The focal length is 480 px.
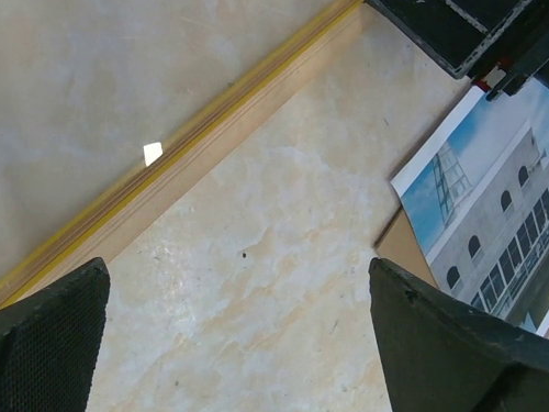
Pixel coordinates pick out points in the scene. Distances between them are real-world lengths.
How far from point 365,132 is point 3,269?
231 mm

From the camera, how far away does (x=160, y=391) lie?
9.82 inches

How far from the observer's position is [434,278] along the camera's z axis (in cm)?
38.6

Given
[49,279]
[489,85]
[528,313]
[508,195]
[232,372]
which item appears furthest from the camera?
[528,313]

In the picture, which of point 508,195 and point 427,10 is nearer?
point 427,10

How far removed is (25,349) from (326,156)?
237mm

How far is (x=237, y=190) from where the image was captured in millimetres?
264

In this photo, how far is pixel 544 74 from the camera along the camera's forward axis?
9.92 inches

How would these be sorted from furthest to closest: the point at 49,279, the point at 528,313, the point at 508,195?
1. the point at 528,313
2. the point at 508,195
3. the point at 49,279

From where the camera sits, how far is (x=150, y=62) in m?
0.224

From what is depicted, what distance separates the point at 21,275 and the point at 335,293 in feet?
0.654

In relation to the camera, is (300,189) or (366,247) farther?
(366,247)

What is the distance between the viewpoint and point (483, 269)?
435 millimetres

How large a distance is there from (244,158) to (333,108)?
7.4cm

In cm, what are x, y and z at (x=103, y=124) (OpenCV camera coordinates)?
(-7.9, -3.7, 21.3)

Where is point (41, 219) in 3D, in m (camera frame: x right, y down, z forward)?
(-0.103, 0.006, 0.201)

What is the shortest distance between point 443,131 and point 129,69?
24.8 centimetres

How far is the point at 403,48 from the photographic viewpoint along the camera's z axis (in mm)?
336

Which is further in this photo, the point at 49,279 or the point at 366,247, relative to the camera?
the point at 366,247

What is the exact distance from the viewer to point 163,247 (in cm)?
24.0

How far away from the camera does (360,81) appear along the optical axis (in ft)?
1.031

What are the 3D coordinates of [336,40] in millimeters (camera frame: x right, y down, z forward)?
(38, -102, 295)
